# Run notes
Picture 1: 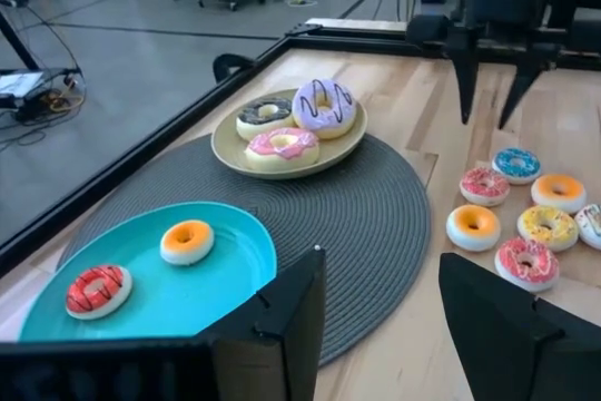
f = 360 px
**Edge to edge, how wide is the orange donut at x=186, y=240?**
I'd put it at 1.9 in.

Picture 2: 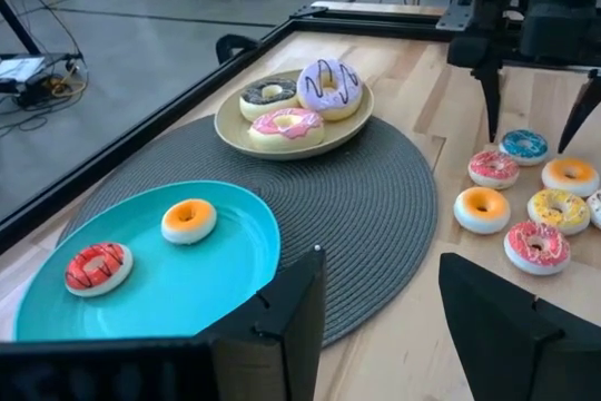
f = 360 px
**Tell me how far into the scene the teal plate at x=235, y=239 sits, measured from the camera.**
The depth is 12.9 in.

